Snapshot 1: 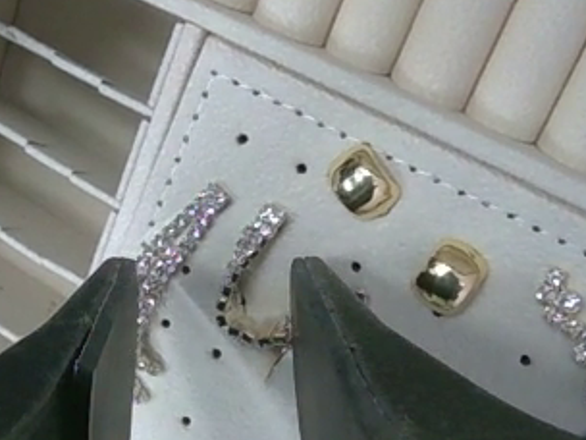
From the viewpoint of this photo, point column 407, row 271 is 0.148 m away.
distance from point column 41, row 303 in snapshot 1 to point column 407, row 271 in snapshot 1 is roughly 0.091 m
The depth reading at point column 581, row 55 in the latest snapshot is 0.140 m.
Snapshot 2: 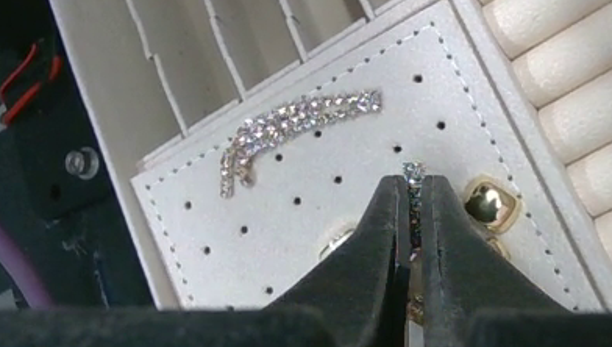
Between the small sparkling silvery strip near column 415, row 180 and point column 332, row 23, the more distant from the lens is point column 332, row 23.
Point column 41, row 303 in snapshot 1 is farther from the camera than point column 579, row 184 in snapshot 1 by 0.058 m.
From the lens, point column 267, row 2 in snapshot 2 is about 0.212 m away.
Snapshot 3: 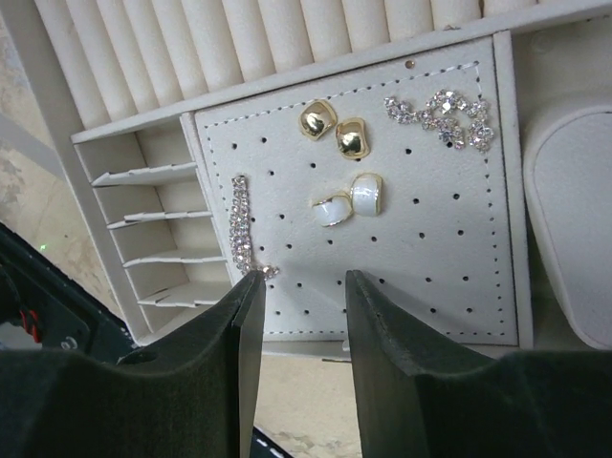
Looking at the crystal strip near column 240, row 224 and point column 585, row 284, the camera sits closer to point column 585, row 284.
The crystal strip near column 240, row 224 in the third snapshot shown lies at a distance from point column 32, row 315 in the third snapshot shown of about 0.315 m.
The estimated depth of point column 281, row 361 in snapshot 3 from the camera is 0.290 m.
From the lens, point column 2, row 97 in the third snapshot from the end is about 0.203 m away.
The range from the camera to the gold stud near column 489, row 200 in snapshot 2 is 0.144 m.
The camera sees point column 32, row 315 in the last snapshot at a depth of 0.371 m.
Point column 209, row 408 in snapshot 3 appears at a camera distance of 0.065 m.
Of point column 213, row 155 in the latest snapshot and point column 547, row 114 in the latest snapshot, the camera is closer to point column 547, row 114 in the latest snapshot.
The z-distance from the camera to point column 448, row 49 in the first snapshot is 0.144 m.
